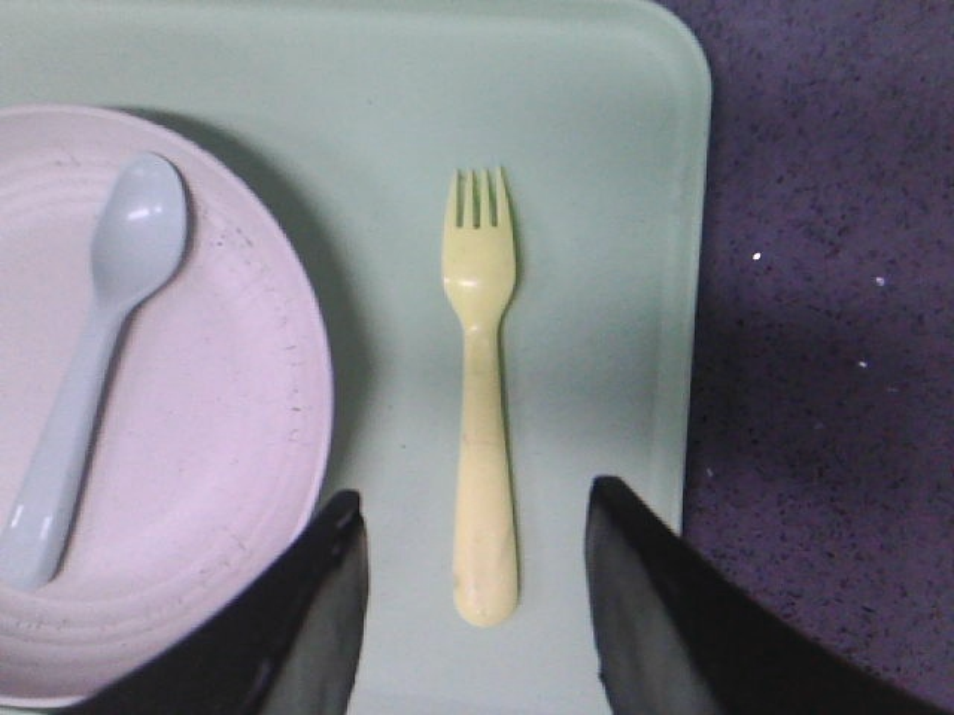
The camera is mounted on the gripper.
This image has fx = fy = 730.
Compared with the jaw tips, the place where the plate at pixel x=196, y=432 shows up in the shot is higher.
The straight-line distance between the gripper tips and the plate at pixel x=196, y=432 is 176 millimeters.
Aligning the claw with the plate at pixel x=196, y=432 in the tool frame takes 102 millimeters left and 51 millimeters down.
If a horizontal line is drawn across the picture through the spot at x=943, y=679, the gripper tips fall above it.
